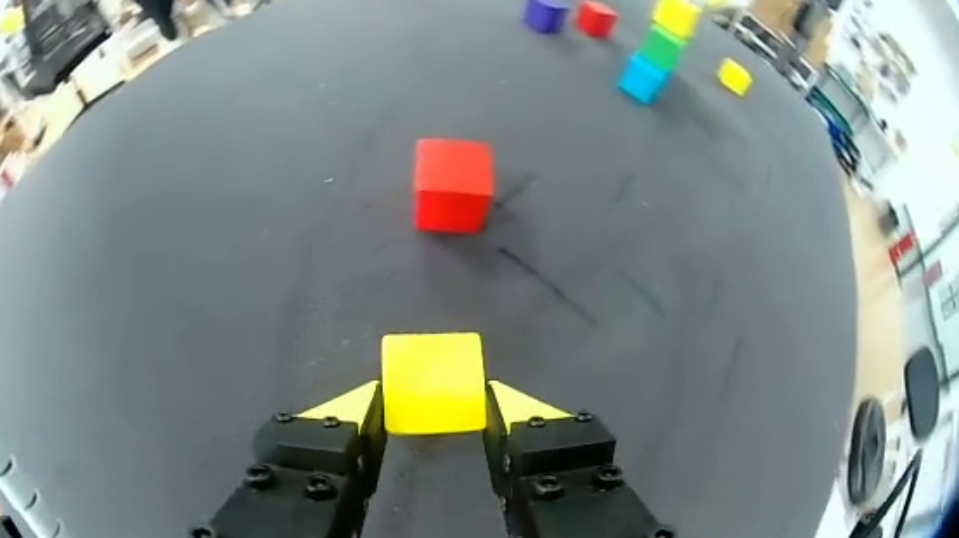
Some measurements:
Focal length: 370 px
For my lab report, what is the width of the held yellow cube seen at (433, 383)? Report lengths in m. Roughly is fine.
It measures about 0.03 m.
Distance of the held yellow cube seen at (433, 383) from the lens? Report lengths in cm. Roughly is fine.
That's 10 cm.
